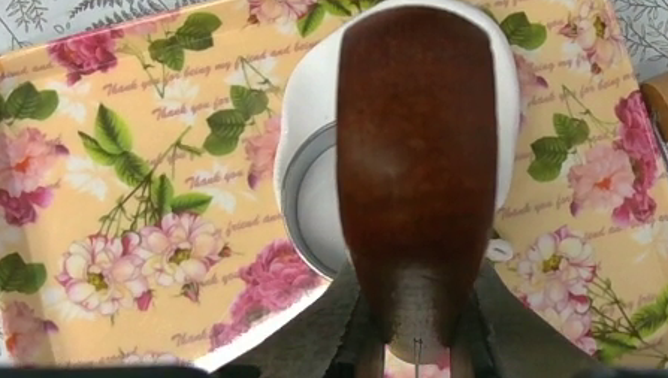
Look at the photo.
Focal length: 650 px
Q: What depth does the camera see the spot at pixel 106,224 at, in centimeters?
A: 30.7
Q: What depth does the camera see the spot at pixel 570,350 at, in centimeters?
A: 8.1
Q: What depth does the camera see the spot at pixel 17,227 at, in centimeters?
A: 31.0
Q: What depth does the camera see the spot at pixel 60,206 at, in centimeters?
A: 30.9
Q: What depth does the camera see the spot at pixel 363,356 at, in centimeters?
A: 8.4
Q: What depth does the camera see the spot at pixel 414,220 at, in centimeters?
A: 6.5
